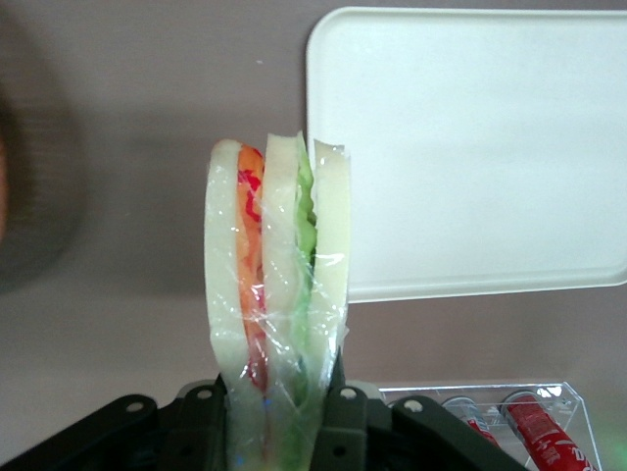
| pixel [94, 334] camera range | 0.393 metres |
| pixel [147, 81] vs the wrapped sandwich located at [277, 285] nearer camera | The wrapped sandwich located at [277, 285] |
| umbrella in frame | No |
| distance camera to pixel [511, 453] | 0.523 metres |
